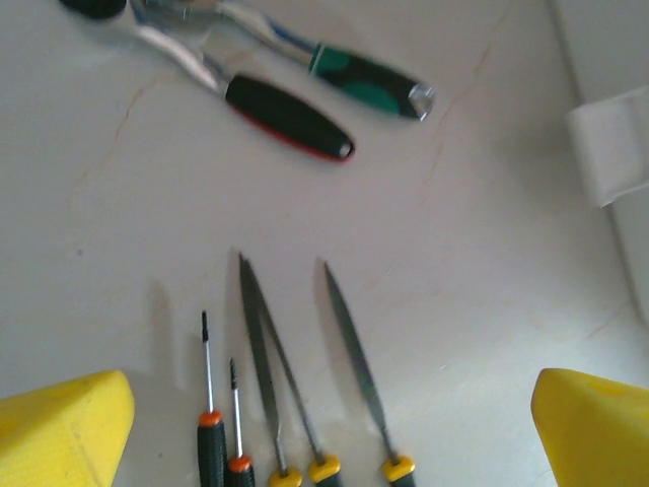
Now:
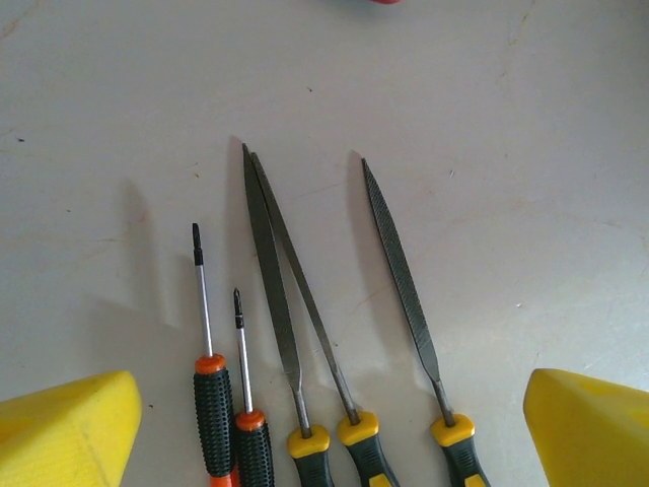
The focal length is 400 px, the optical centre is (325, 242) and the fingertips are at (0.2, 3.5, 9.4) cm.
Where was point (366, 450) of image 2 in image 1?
[330, 485]
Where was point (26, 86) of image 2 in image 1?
[88, 215]
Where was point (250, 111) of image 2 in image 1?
[245, 230]
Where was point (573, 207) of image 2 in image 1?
[478, 292]
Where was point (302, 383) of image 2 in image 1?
[281, 432]
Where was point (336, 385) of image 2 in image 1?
[306, 433]
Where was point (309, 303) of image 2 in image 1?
[286, 368]
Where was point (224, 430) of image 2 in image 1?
[220, 472]
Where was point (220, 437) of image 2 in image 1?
[216, 478]
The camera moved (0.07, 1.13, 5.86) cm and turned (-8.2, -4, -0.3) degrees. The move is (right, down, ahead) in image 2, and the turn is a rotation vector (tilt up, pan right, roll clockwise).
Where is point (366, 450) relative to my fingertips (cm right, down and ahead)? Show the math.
Same point in image 1: (330, 485)
Lens distortion: small
With the camera's turn undone = (330, 485) rotated by (8.2, 4, 0.3) degrees = (356, 413)
Parallax in y = 413 − 450 = -37 px
Pixels from centre = 413 − 242 = 171 px
Depth = (focal length × move down − pixels from centre × move ahead) / parallax = (400 × 1.13 − 171 × 5.86) / (-37) = (452 − 1002.06) / (-37) = -550.06 / (-37) = 14.9 cm
Right of the camera = (x − centre x) × depth / focal length = (366 − 325) × 14.9 / 400 = 1.5 cm
Down from the camera = (y − centre y) × depth / focal length = (450 − 242) × 14.9 / 400 = 7.7 cm
From the fingertips = (right, down, depth) − fingertips = (1.5, 7.7, 14.9) − (0.2, 3.5, 9.4) = (1.3, 4.2, 5.5) cm
Is that point where the fingertips would close? no
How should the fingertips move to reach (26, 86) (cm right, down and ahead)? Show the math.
Same point in image 1: (88, 215)
Lens distortion: small
With the camera's turn undone = (88, 215) rotated by (8.2, 4, 0.3) degrees = (120, 158)
Parallax in x = 120 − 26 = 94 px
Pixels from centre = 120 − 325 = -205 px
Depth = (focal length × move right − pixels from centre × move ahead) / parallax = (400 × 0.07 − (-205) × 5.86) / 94 = (28 − (-1201.3)) / 94 = 1229.3 / 94 = 13.1 cm
Right of the camera = (x − centre x) × depth / focal length = (26 − 325) × 13.1 / 400 = -9.8 cm
Down from the camera = (y − centre y) × depth / focal length = (86 − 242) × 13.1 / 400 = -5.1 cm
From the fingertips = (right, down, depth) − fingertips = (-9.8, -5.1, 13.1) − (0.2, 3.5, 9.4) = (-10.0, -8.6, 3.7) cm
Is that point where the fingertips would close? no
